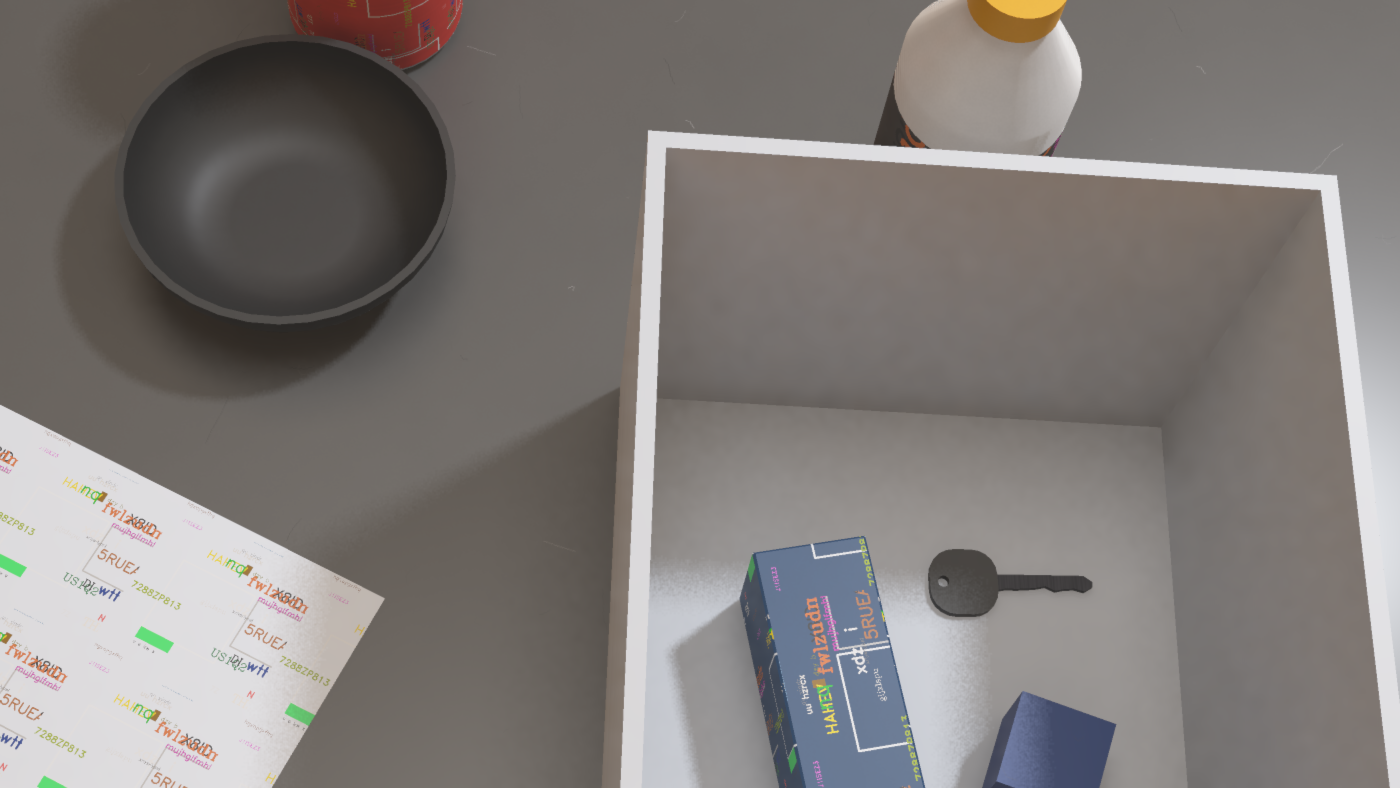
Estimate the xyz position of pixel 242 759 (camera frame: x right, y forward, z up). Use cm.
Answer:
(-14.8, 68.9, -11.8)

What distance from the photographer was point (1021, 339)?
2.310ft

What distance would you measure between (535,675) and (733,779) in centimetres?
7.4

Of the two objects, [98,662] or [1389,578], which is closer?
[98,662]

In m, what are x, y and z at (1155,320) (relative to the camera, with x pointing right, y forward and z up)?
(0.148, 0.689, 0.024)

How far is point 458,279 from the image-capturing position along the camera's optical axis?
30.31 inches

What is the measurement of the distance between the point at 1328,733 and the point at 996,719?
0.491 ft

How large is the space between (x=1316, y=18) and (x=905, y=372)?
0.258 meters

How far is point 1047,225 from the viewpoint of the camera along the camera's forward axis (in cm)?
63.6

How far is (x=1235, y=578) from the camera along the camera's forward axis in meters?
0.670

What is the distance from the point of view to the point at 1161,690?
72.2 cm

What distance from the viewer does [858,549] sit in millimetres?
686

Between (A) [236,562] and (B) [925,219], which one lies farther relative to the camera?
(A) [236,562]

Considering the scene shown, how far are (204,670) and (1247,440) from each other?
0.345 meters

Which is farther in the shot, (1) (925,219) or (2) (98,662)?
(2) (98,662)

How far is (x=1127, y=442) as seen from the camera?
0.760 meters

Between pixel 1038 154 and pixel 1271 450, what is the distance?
0.420 feet

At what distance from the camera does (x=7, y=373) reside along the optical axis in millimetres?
740

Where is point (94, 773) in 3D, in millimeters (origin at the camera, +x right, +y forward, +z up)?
(-195, 683, -122)

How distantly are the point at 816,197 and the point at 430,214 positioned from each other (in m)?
0.187

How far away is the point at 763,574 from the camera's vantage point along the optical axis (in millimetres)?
680

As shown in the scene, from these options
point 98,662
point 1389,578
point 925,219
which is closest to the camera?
point 925,219

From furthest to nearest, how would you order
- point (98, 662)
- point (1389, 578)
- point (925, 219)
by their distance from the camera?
point (1389, 578) > point (98, 662) > point (925, 219)
